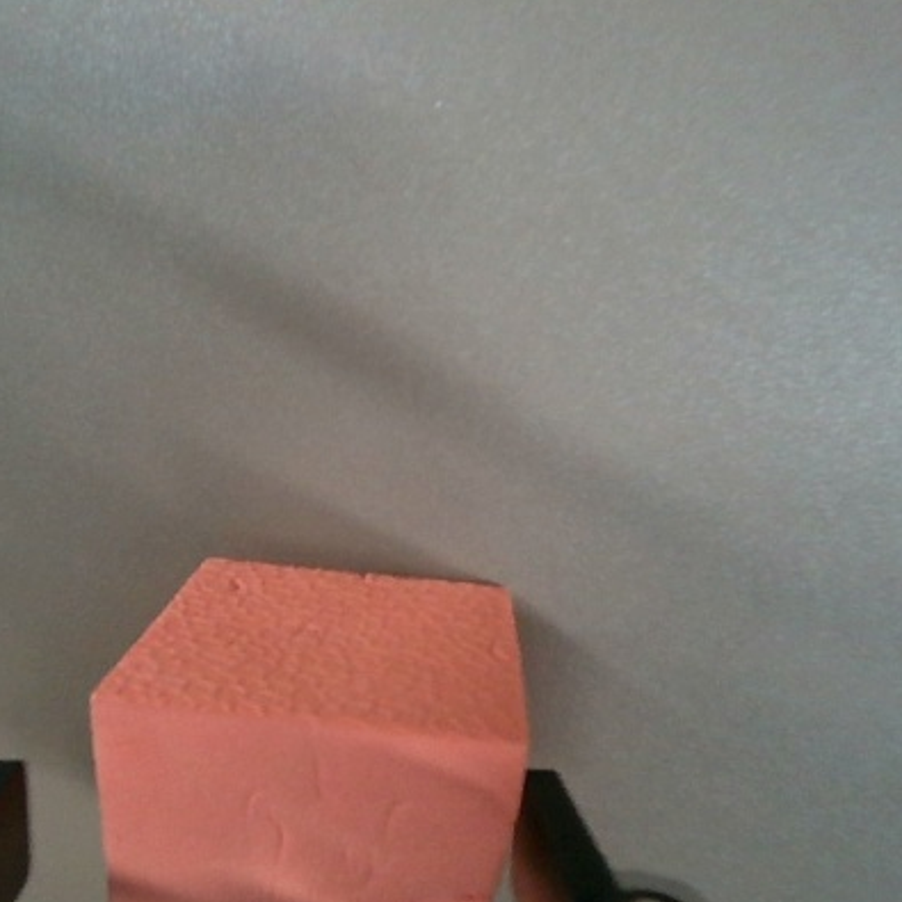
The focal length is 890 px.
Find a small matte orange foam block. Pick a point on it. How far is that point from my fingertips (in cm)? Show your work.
Where the fingertips would meet: at (271, 823), depth ≈ 16.4 cm
Small matte orange foam block: at (311, 731), depth ≈ 11.5 cm
Forward = object depth − fingertip depth = 11.5 − 16.4 = -4.9 cm
Right of the fingertips ≈ 0.8 cm
Down from the fingertips ≈ -3.1 cm
Straight-line distance = √(forward² + right² + down²) = √((-4.9)² + 0.8² + (-3.1)²) = 5.9 cm
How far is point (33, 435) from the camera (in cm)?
17.1
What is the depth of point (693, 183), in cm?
14.1
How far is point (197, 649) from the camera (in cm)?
13.4
